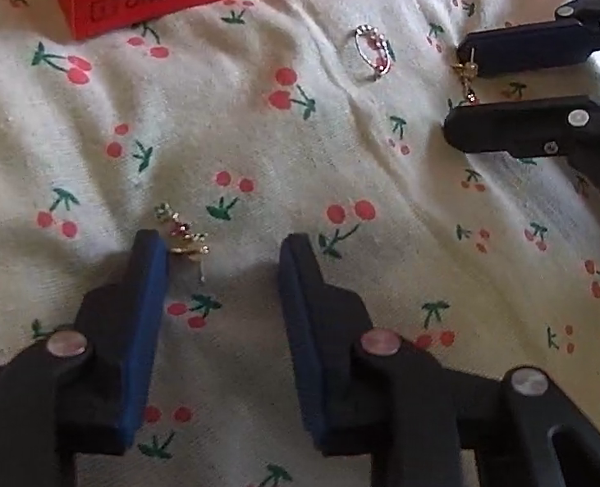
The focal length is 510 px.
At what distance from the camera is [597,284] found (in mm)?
153

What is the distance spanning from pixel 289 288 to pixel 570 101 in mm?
102

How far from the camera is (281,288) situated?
0.366ft

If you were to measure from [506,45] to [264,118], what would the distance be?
0.10 metres

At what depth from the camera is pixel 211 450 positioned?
0.10 metres

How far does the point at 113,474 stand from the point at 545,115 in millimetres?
145

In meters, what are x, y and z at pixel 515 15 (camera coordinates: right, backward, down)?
(0.097, -0.189, -0.092)

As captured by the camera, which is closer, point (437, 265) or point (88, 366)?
point (88, 366)

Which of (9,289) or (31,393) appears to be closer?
(31,393)

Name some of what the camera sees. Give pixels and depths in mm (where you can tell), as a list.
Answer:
- gold drop earring [466, 79]: 171 mm
- small gold earring [183, 236]: 114 mm
- beaded ring [372, 52]

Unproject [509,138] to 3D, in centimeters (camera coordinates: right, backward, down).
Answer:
(6.6, -14.5, -2.9)

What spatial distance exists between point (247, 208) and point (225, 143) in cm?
1.9

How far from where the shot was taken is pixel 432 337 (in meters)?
0.13

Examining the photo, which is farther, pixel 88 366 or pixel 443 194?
pixel 443 194

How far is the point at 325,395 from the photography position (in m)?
0.08

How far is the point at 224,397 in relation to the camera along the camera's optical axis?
0.10m

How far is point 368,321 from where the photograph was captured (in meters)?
0.09

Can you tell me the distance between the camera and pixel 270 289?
11.9 centimetres
